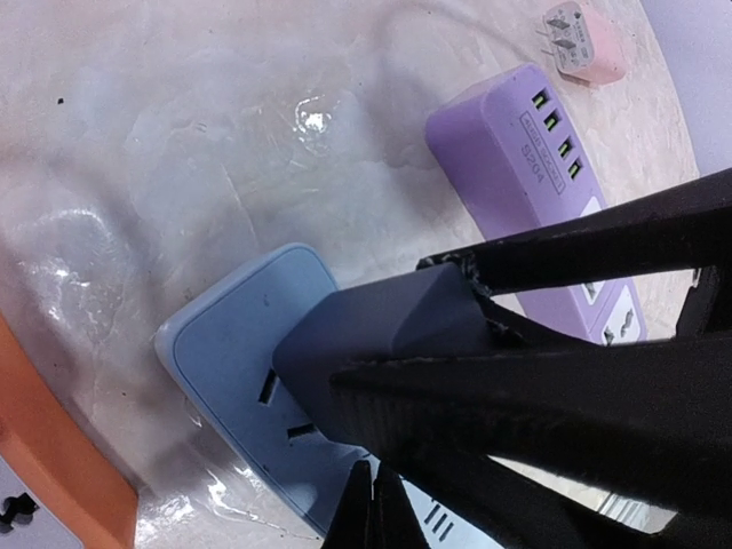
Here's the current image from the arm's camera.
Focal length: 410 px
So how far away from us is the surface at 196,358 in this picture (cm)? 7.5 centimetres.
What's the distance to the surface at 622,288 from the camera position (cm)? 16.3 centimetres.
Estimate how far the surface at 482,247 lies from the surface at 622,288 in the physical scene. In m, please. 0.133 metres.
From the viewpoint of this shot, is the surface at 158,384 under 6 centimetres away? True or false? False.
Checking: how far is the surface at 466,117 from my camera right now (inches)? 4.9 inches.
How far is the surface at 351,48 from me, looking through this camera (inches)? 5.1 inches.
